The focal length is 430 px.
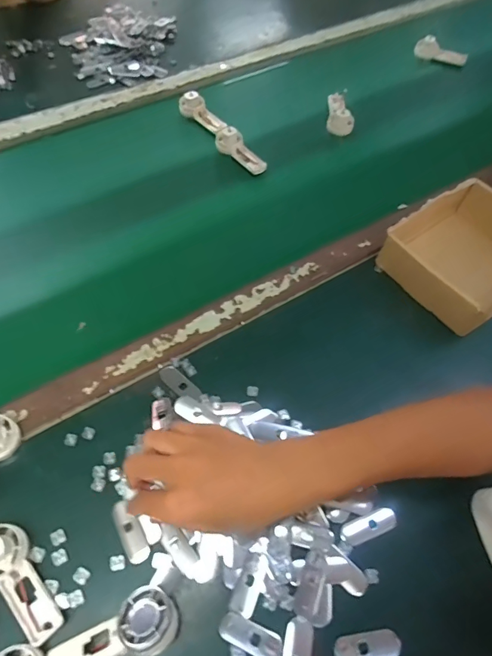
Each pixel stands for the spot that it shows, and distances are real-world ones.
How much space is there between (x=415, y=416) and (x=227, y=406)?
0.17 metres

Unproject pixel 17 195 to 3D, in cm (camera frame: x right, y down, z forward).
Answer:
(-33.8, -19.6, 62.9)

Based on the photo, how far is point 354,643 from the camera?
1.070 feet

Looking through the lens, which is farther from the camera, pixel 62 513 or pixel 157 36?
pixel 157 36

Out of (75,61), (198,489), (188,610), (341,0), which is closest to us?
(198,489)

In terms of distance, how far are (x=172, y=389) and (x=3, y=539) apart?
180mm

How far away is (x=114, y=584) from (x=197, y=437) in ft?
0.45

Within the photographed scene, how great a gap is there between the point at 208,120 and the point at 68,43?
0.33 metres

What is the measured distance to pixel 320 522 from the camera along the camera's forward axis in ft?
1.20

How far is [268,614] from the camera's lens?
0.33 meters

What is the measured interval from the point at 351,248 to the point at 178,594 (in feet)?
1.37

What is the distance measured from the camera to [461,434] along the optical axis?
1.094ft

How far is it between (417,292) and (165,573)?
15.04 inches

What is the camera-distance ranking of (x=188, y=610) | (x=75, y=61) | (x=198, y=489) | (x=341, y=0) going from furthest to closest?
1. (x=341, y=0)
2. (x=75, y=61)
3. (x=188, y=610)
4. (x=198, y=489)

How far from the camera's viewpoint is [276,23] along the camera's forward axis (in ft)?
2.67

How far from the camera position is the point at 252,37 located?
787mm

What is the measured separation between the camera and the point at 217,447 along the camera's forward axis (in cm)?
32.0

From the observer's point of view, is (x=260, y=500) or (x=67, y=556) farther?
(x=67, y=556)

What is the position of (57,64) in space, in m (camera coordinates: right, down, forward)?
(-0.319, -0.446, 0.721)

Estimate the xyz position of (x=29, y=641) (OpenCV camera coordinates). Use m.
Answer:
(-0.158, 0.228, 0.310)

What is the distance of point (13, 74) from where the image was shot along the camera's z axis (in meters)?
0.70

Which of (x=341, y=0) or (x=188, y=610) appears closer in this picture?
(x=188, y=610)

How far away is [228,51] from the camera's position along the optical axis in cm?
75.7
